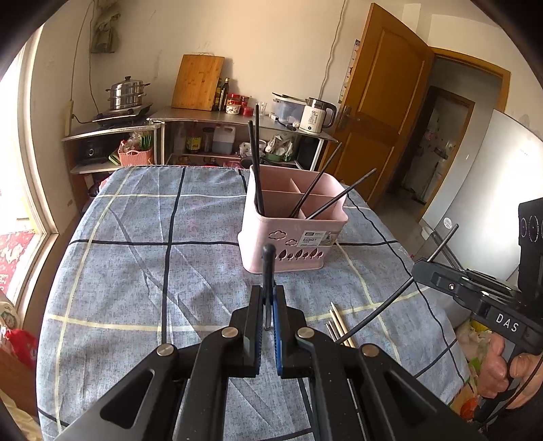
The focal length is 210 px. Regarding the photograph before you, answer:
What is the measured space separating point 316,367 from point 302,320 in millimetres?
30

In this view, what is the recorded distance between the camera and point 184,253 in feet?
1.042

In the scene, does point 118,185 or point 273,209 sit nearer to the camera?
point 273,209

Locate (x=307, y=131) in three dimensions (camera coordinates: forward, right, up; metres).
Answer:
(1.186, 0.242, 0.674)

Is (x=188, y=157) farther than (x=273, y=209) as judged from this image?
Yes

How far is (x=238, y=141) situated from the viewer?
1.495m

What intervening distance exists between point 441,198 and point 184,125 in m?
3.004

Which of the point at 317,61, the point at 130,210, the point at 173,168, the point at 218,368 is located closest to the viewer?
the point at 218,368

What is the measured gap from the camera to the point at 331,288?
1.102ft

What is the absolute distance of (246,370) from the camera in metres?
0.067

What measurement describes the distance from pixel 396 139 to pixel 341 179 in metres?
0.662

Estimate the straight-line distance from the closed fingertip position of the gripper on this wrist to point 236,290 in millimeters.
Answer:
174

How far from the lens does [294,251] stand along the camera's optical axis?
323mm

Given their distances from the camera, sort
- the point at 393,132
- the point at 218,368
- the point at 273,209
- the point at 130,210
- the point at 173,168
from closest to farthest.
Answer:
the point at 218,368 → the point at 273,209 → the point at 130,210 → the point at 173,168 → the point at 393,132

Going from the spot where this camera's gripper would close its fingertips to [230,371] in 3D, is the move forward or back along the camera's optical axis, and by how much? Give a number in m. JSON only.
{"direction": "back", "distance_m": 0.063}

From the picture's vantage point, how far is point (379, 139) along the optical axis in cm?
140.6

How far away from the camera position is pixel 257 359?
0.072 metres

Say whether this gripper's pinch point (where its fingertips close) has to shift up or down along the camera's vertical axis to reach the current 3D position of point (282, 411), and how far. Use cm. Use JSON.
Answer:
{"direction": "down", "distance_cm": 16.7}

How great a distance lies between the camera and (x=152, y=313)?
23.2 cm

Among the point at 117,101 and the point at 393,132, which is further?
the point at 393,132

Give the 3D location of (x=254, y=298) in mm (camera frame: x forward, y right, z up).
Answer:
(105, -7, -32)

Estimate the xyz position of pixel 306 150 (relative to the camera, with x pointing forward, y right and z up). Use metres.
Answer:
(1.539, 0.298, 0.695)

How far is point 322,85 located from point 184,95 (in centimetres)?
109.1

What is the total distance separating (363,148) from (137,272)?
1704 millimetres

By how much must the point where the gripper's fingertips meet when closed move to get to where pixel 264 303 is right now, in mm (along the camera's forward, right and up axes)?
(-13, -3, -4)

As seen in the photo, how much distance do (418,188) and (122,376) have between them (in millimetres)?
4287

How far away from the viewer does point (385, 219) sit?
2.187 meters
